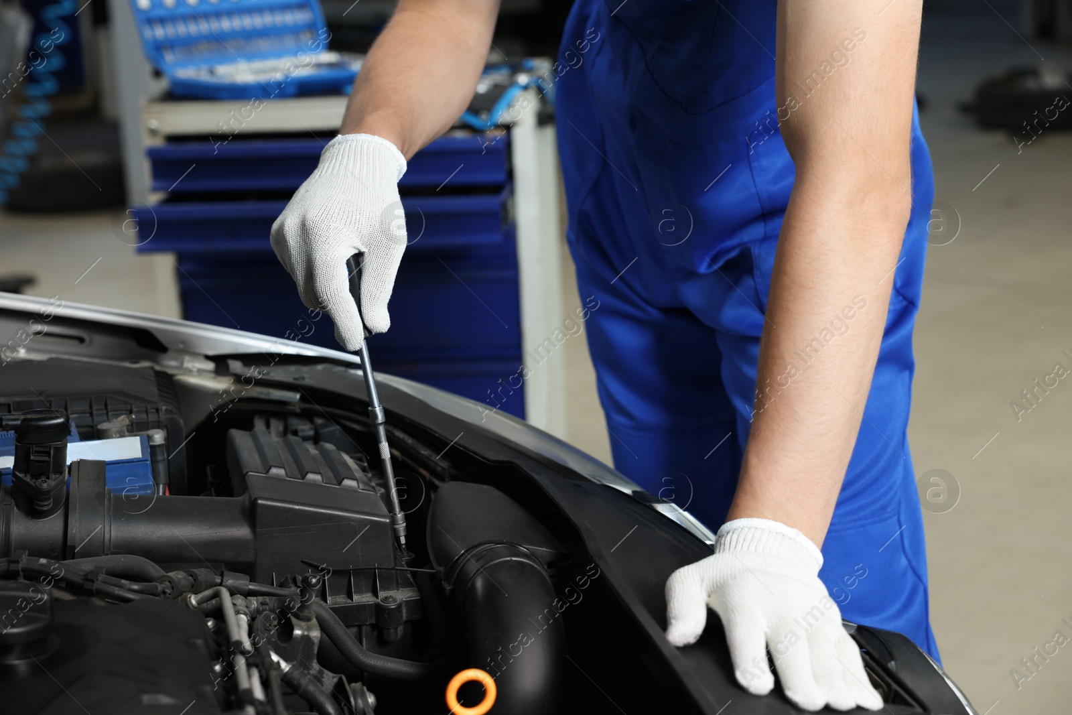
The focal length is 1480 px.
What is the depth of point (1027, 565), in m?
2.11
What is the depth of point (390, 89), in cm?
147.6
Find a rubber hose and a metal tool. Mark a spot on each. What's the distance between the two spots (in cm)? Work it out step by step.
Rubber hose: pixel (367, 655), depth ≈ 114.5 cm
Metal tool: pixel (376, 411), depth ≈ 128.7 cm
Offset across the image ≈ 18.5 cm
Depth offset = 128.7 - 114.5 = 14.2 cm
Total distance = sqrt(offset across the image^2 + depth offset^2) = sqrt(18.5^2 + 14.2^2) = 23.3 cm
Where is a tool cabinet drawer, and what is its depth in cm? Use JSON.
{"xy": [260, 221], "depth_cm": 211.6}
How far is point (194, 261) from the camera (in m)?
2.22
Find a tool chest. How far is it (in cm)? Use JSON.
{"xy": [443, 261], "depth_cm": 217.9}
